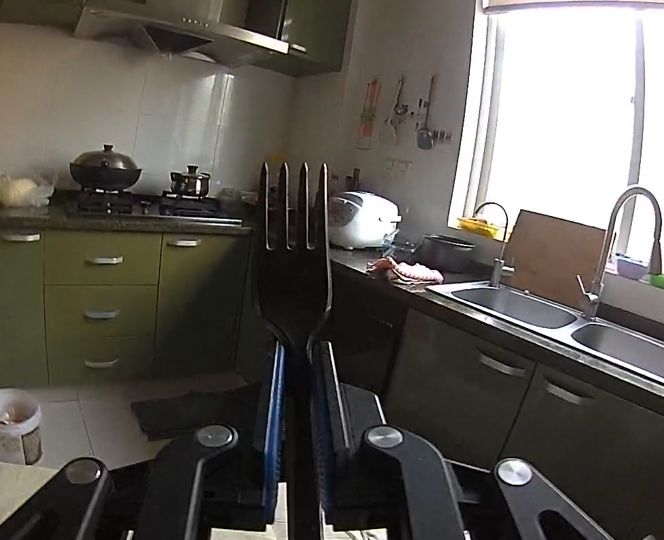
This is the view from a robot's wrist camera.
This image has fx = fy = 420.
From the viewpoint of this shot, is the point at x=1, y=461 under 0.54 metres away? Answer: no
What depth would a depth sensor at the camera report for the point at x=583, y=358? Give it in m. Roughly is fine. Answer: 0.8 metres
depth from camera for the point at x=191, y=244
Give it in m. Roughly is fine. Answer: 1.6 metres
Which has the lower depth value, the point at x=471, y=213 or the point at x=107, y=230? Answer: the point at x=107, y=230
